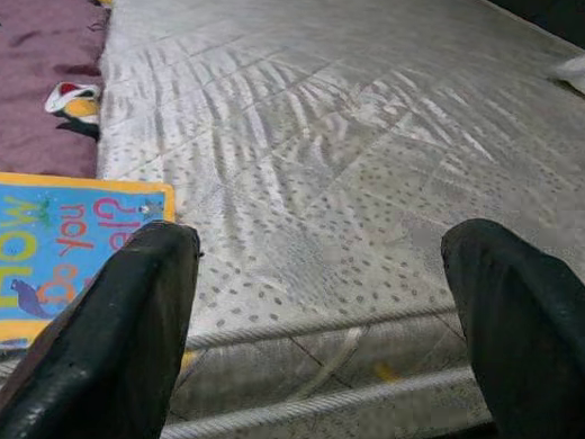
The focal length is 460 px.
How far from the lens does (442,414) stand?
1.633 feet

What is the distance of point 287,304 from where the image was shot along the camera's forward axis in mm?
415

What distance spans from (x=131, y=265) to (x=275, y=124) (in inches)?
24.08

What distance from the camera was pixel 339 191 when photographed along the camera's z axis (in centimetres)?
55.9

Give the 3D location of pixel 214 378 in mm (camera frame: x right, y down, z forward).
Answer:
(-63, 129, 372)

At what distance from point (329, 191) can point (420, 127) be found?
265mm

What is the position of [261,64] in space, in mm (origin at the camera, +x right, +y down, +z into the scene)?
(-57, -284, 829)

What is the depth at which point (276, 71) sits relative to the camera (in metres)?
0.817

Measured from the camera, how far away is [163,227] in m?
0.092

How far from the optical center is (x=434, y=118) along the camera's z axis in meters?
0.767

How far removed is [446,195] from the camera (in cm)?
59.2

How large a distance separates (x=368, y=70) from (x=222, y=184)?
497mm

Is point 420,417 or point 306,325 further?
point 420,417

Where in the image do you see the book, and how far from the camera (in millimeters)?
(38, 262), 375 millimeters

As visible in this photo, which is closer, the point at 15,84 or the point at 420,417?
the point at 420,417

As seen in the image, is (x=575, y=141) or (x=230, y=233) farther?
(x=575, y=141)

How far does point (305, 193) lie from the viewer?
0.548 meters

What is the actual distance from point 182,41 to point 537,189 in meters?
0.666
